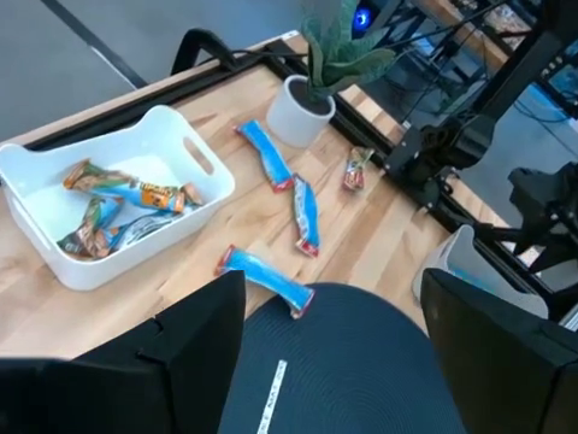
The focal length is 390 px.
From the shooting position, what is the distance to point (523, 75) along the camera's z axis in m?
0.577

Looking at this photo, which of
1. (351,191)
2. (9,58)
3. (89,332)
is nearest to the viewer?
(89,332)

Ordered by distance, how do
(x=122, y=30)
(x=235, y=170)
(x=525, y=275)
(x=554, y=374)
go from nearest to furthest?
1. (x=554, y=374)
2. (x=235, y=170)
3. (x=525, y=275)
4. (x=122, y=30)

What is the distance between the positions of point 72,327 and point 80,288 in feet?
0.125

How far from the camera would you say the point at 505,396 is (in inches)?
2.72

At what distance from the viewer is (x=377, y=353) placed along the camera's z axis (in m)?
0.513

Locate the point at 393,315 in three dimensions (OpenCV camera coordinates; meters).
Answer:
(0.152, 0.143, 0.562)

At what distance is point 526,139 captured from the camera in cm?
351.3

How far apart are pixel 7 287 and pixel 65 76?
156.4 centimetres

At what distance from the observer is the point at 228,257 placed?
47.7 cm

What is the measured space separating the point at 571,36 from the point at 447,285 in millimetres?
636

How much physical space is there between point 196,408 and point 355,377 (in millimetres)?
449

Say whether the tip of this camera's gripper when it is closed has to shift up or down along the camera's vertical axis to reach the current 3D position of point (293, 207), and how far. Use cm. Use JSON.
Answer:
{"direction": "up", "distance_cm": 3.4}

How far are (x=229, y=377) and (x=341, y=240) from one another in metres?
0.516

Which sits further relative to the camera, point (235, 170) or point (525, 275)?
point (525, 275)

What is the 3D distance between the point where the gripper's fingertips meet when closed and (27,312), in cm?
36.1

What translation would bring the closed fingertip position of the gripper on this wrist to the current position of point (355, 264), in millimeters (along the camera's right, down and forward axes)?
(87, 51, 476)

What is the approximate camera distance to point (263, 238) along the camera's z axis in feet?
1.741

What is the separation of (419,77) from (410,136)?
235.8cm

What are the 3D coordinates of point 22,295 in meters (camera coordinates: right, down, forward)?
(-0.246, 0.073, 0.364)

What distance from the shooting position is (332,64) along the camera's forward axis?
1.783 ft

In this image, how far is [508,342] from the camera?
2.64 inches

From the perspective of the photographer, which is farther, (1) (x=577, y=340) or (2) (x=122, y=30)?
(2) (x=122, y=30)

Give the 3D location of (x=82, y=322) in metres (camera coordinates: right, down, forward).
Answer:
(-0.197, 0.101, 0.376)

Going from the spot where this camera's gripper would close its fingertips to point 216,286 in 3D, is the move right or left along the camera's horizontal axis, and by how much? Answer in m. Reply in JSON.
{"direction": "left", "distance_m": 0.031}

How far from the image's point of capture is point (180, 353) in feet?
0.208

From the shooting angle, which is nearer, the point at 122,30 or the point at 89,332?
the point at 89,332
